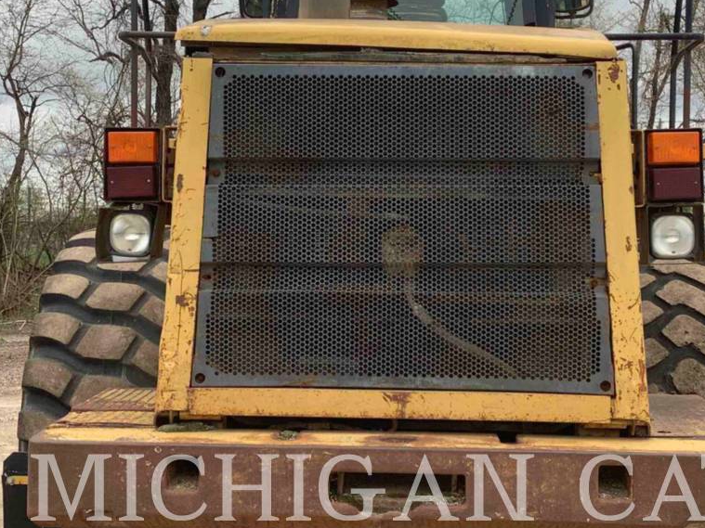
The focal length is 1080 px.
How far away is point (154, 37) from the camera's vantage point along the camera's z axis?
3.95 m

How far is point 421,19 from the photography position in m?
4.59

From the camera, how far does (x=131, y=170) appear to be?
11.1 ft

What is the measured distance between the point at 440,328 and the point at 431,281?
0.43ft

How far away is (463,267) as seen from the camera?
2957 millimetres

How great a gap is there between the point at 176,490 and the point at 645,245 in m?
1.70

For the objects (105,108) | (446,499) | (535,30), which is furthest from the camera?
(105,108)

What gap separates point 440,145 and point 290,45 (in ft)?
1.67

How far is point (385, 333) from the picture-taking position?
9.63 ft

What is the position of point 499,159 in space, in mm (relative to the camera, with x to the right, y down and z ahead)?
(407, -291, 2985)

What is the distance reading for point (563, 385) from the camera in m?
2.89

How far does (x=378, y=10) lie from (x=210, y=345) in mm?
1983

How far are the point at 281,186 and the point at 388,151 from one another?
312 millimetres

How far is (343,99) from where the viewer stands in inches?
118

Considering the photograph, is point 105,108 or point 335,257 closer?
point 335,257

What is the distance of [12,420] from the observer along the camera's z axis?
818 centimetres

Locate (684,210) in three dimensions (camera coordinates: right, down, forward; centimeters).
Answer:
(106, -17, 343)

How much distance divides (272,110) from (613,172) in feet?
3.16

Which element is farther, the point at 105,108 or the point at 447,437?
the point at 105,108

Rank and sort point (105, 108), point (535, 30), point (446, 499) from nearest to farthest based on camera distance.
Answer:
point (446, 499), point (535, 30), point (105, 108)

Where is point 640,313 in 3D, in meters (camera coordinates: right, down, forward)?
(0.78, 0.13, 2.94)

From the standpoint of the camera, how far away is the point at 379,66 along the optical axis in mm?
3012
